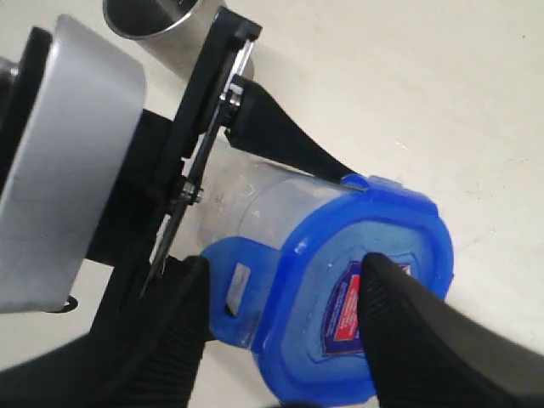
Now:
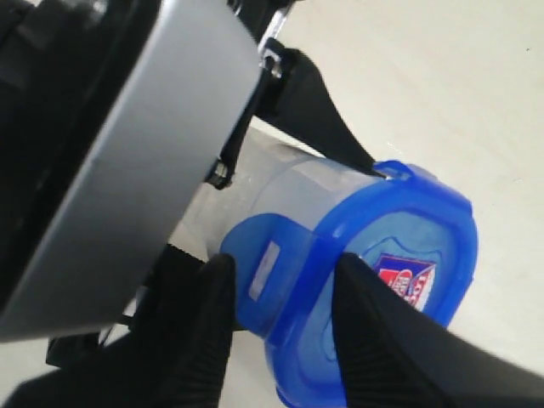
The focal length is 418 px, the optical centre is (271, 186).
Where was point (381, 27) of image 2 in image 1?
[381, 40]
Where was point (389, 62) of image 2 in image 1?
[391, 70]
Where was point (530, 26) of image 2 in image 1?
[525, 15]
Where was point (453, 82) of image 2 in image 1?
[453, 79]
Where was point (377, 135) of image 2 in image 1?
[385, 137]
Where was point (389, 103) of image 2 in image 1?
[394, 106]
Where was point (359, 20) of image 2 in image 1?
[360, 37]
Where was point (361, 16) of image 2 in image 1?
[362, 33]
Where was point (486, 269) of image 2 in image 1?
[500, 249]
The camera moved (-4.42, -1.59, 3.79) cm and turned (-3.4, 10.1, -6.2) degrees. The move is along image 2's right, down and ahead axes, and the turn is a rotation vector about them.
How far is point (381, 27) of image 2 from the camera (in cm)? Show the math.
In image 1: (381, 40)
Lens distortion: small
Without the rotation = (381, 40) rotated by (3.4, -10.1, 6.2) degrees = (323, 26)
Disparity in x = 323 − 381 = -58 px
Pixels from centre = 323 − 271 = 52 px
Depth = (focal length × move right − pixels from centre × move ahead) ÷ disparity = (418 × (-4.42) − 52 × 3.79) ÷ (-58) = (-1847.56 − 197.08) ÷ (-58) = -2044.64 ÷ (-58) = 35.3 cm
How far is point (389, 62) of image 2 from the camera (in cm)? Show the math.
In image 1: (391, 70)
Lens distortion: small
Without the rotation = (391, 70) rotated by (3.4, -10.1, 6.2) degrees = (329, 57)
Disparity in x = 329 − 389 = -60 px
Pixels from centre = 329 − 271 = 58 px
Depth = (focal length × move right − pixels from centre × move ahead) ÷ disparity = (418 × (-4.42) − 58 × 3.79) ÷ (-60) = (-1847.56 − 219.82) ÷ (-60) = -2067.38 ÷ (-60) = 34.5 cm
